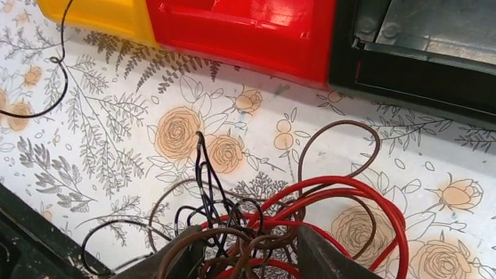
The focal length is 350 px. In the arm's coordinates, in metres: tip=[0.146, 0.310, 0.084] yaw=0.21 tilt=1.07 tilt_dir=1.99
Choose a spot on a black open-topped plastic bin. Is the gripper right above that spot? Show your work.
Black open-topped plastic bin: at (443, 43)
Spot straight below the gripper: (293, 239)
Gap right in the picture ≈ 0.091 m
Gap up in the picture ≈ 0.109 m
Picture right, in the arm's axes = (cos(yaw), sin(yaw)) = (cos(0.21), sin(0.21)) = (0.978, 0.208)
Picture up, in the arm's axes = (-sin(yaw), cos(yaw)) = (-0.208, 0.978)
Move = gap right × picture right + gap up × picture up = 0.091 × (0.978, 0.208) + 0.109 × (-0.208, 0.978) = (0.066, 0.126) m
Goal = tip + move = (0.146, 0.310) + (0.066, 0.126) = (0.212, 0.436) m
Length of the move = √(0.066² + 0.126²) = 0.142 m
Lined up (within 0.02 m)? 0.142 ≥ 0.02, so no
